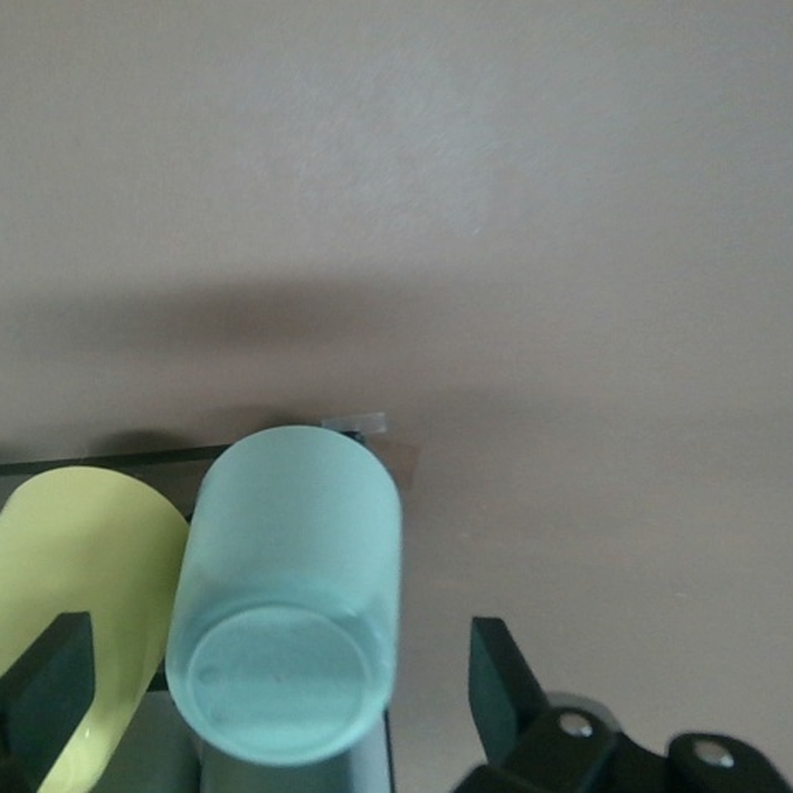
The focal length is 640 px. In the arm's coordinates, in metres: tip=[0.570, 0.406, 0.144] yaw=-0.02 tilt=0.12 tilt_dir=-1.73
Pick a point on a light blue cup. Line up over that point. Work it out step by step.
Light blue cup: pixel (281, 653)
Spot straight below the gripper: (289, 631)
Offset right in the image ≈ -0.001 m
Offset up in the image ≈ 0.000 m
Image right, in the arm's axes = (cos(yaw), sin(yaw)) = (cos(-0.02), sin(-0.02)) = (1.000, -0.020)
Image up, in the arm's axes = (-sin(yaw), cos(yaw)) = (0.020, 1.000)
Move = offset right × image right + offset up × image up = -0.001 × (1.000, -0.020) + 0.000 × (0.020, 1.000) = (-0.001, 0.000) m
New position = tip + move = (0.570, 0.406) + (-0.001, 0.000) = (0.569, 0.406) m
Distance to move = √((-0.001)² + 0.000²) = 0.001 m
Lined up to begin with (within 0.02 m)? 0.001 < 0.02, so yes
